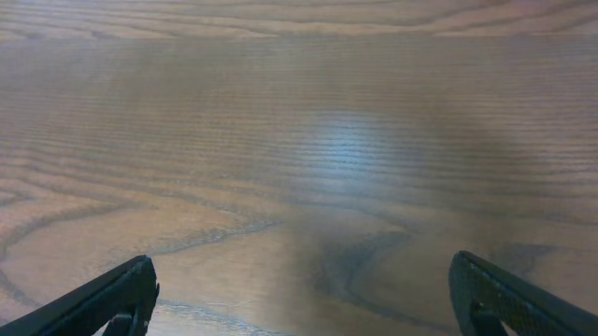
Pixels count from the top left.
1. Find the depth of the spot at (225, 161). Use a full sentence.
The distance from the camera to the spot at (225, 161) is 22.5 cm.
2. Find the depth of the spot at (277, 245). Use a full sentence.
The distance from the camera to the spot at (277, 245) is 18.9 cm.
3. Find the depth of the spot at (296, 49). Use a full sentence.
The distance from the camera to the spot at (296, 49) is 27.4 cm.
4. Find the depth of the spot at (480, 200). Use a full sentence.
The distance from the camera to the spot at (480, 200) is 18.7 cm.
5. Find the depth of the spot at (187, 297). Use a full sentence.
The distance from the camera to the spot at (187, 297) is 18.0 cm.
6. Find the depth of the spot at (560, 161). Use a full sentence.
The distance from the camera to the spot at (560, 161) is 19.3 cm.
